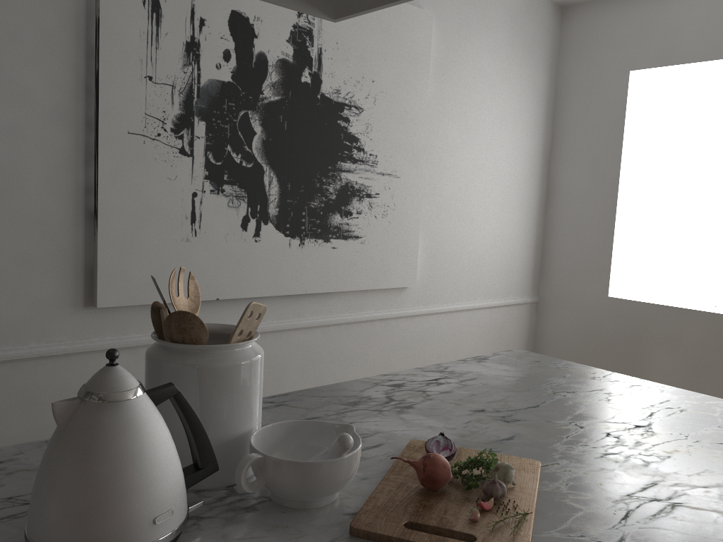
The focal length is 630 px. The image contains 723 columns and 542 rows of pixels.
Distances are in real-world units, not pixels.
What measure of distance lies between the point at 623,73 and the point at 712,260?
3.83ft

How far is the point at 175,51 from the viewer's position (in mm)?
2176

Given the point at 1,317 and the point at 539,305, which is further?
the point at 539,305

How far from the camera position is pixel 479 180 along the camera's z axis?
341cm

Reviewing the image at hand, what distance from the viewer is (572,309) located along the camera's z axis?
376 cm

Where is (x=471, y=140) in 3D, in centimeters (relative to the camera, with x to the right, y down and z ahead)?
(59, -70, 334)

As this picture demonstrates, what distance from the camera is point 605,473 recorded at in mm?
1020

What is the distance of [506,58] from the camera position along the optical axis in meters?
3.45

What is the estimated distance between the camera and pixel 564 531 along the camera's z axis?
2.72 feet

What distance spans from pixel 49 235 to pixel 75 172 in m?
0.22

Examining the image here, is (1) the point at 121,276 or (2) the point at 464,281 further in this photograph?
(2) the point at 464,281

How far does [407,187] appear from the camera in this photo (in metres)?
3.00

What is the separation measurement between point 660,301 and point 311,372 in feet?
6.63

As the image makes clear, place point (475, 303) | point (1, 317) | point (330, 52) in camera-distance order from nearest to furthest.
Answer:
point (1, 317) < point (330, 52) < point (475, 303)

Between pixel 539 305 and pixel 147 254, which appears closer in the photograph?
pixel 147 254

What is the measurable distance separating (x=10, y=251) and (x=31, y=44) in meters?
0.64

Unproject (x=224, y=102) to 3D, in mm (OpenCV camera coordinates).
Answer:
(-506, -624, 2320)

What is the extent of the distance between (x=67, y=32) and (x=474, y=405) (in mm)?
1694

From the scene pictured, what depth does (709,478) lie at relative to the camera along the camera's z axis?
3.35ft

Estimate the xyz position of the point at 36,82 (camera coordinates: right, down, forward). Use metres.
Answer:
(-1.01, -0.58, 1.94)

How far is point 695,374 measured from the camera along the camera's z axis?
3.24 metres

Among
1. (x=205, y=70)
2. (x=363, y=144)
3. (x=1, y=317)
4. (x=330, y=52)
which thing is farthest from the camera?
(x=363, y=144)

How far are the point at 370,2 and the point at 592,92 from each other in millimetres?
2885
